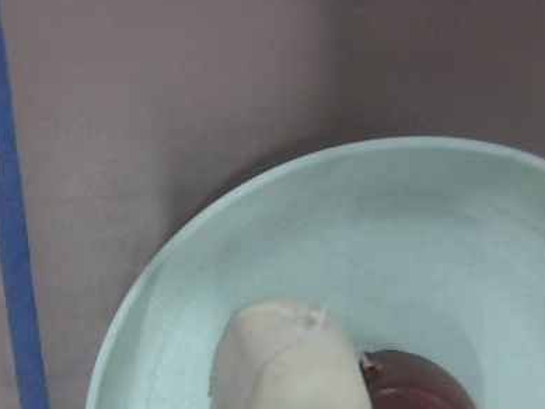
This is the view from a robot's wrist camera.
How far back from the lens is the surface at (324, 49)?

20.6cm

Along the viewing direction, how far away is the surface at (468, 76)?

21.0cm

Report the depth value at the surface at (79, 401).

22.2cm

